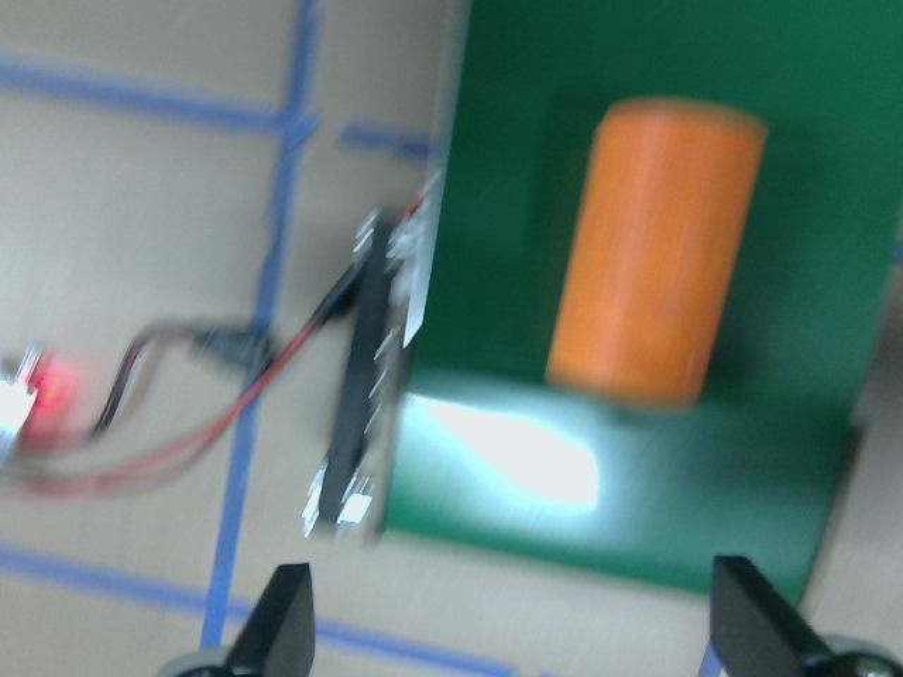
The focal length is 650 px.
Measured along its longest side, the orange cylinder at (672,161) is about 9.6 centimetres.
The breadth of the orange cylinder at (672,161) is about 4.8 centimetres.
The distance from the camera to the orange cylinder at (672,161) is 18.7 centimetres.
